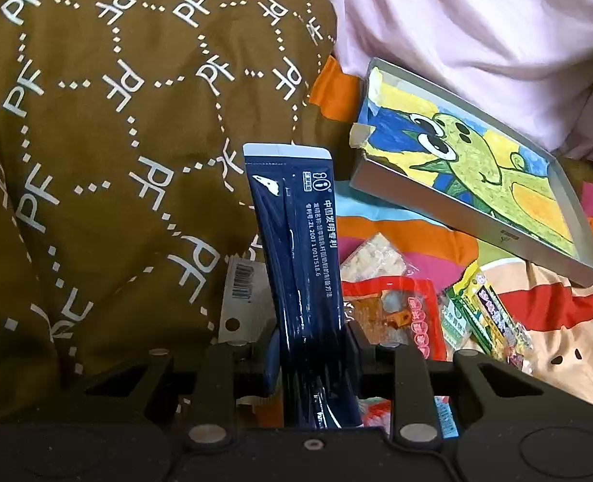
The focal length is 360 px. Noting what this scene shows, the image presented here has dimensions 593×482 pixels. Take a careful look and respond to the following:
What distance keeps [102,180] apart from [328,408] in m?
0.17

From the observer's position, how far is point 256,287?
0.19 m

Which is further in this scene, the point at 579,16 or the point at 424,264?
the point at 579,16

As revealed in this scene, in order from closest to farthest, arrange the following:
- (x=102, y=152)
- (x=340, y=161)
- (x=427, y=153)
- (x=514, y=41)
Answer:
(x=102, y=152)
(x=340, y=161)
(x=427, y=153)
(x=514, y=41)

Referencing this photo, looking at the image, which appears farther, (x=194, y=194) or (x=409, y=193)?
(x=409, y=193)

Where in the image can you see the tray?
[545,238]

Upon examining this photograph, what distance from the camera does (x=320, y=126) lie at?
13.86 inches

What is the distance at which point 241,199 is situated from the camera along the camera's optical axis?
0.25 metres

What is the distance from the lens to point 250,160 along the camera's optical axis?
161mm

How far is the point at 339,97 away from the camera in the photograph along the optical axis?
15.30 inches

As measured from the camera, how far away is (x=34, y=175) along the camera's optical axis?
15.6 cm

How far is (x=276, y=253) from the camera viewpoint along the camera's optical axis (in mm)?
154

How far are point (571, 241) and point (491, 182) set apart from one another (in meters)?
0.15

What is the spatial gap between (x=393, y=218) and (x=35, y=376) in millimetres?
295

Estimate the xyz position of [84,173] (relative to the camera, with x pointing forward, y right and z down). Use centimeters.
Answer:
(17.7, -12.1, -3.8)

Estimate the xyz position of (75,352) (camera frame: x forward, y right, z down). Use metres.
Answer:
(0.125, -0.093, 0.046)

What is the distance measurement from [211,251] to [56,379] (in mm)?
106

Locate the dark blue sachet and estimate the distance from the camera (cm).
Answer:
(292, 229), 15.8 cm

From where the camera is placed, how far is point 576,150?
514mm
